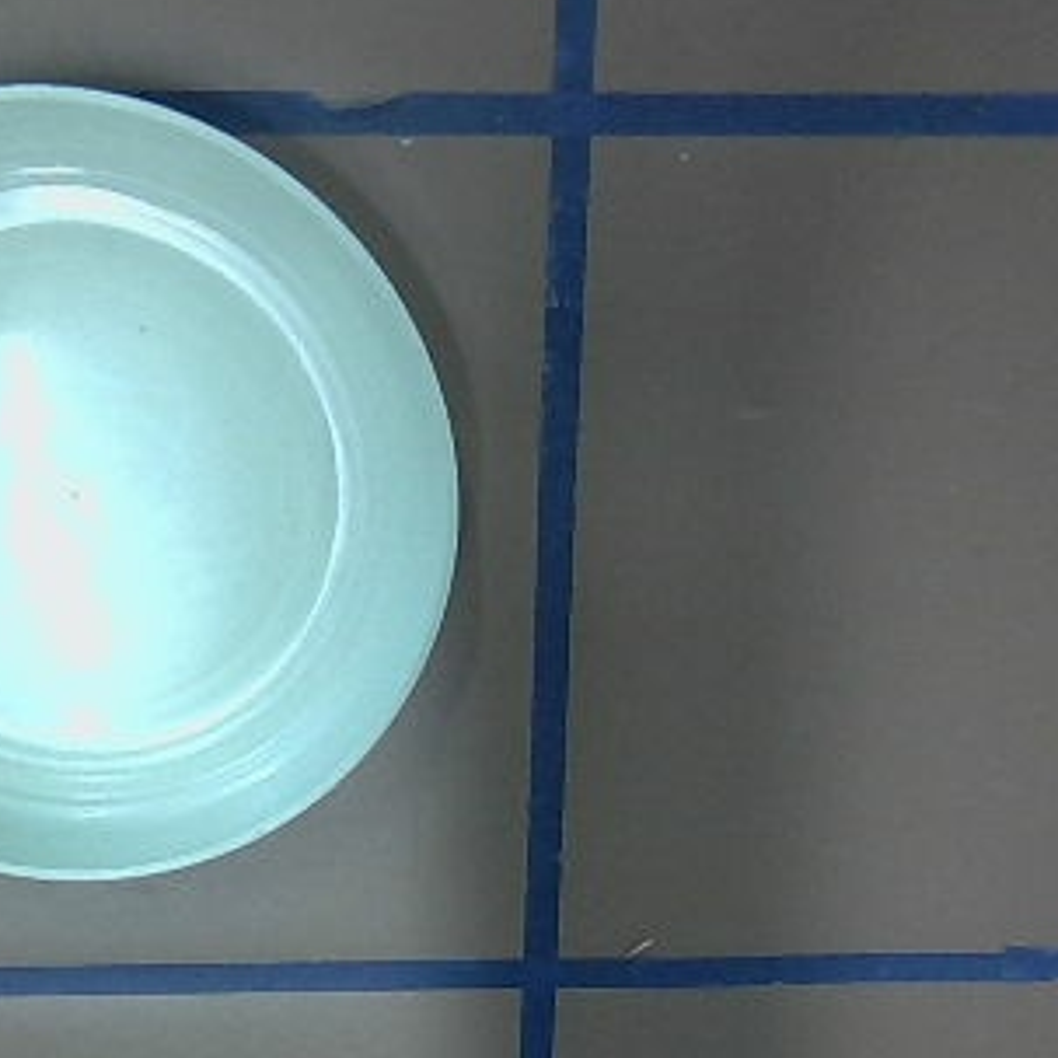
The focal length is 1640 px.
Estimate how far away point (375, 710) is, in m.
0.427
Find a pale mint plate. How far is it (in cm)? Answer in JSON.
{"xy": [54, 476], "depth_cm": 41.8}
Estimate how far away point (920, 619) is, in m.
0.446
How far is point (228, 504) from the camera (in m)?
0.422
